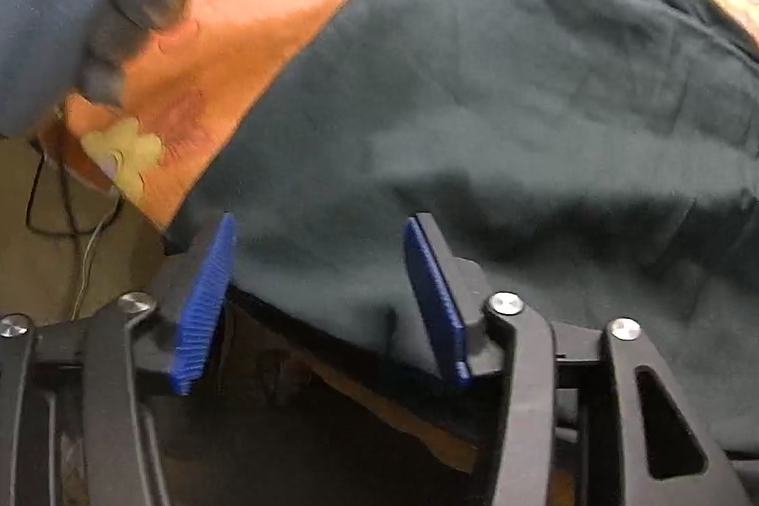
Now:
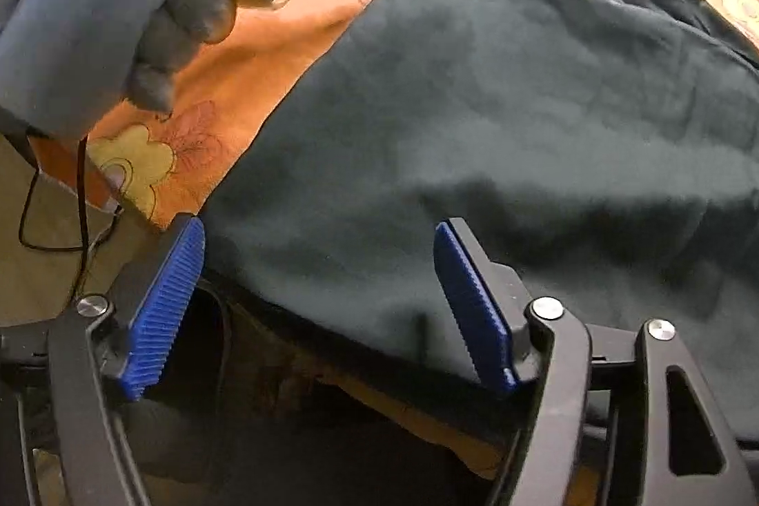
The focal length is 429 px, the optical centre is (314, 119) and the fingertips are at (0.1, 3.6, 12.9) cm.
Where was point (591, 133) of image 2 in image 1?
[577, 126]
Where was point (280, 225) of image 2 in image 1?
[256, 216]
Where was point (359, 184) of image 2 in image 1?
[336, 176]
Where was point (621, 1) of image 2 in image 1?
out of view
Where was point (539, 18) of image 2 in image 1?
[527, 7]
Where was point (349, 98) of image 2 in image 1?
[330, 88]
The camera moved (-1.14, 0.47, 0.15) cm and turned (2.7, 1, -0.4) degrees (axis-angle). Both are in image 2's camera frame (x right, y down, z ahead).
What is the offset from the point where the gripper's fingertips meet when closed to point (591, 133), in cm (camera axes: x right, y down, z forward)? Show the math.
Same point in image 1: (577, 126)
Lens distortion: too large to triangulate
Depth ≈ 15.3 cm
Right of the camera ≈ 11.7 cm
Down from the camera ≈ 0.6 cm
Offset = (right, down, depth) - fingertips = (11.7, 0.6, 15.3) - (0.1, 3.6, 12.9) = (11.6, -3.0, 2.4) cm
Would closing now pinch that exact spot? no
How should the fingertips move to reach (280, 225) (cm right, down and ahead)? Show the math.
Same point in image 1: (256, 216)
Lens distortion: small
With the camera's turn undone = (256, 216) rotated by (-2.7, -1, 0.4) degrees = (247, 237)
Disparity in x = 247 - 280 = -33 px
Pixels from centre = 247 - 314 = -67 px
Depth = (focal length · move right - pixels from centre · move ahead) / disparity = (429 · (-1.14) - (-67) · 0.15) / (-33) = (-489.06 - (-10.05)) / (-33) = -479.01 / (-33) = 14.5 cm
Right of the camera = (x - centre x) · depth / focal length = (280 - 314) · 14.5 / 429 = -1.1 cm
Down from the camera = (y - centre y) · depth / focal length = (225 - 119) · 14.5 / 429 = 3.6 cm
Offset = (right, down, depth) - fingertips = (-1.1, 3.6, 14.5) - (0.1, 3.6, 12.9) = (-1.2, 0.0, 1.6) cm
Would closing now pinch that exact spot? no
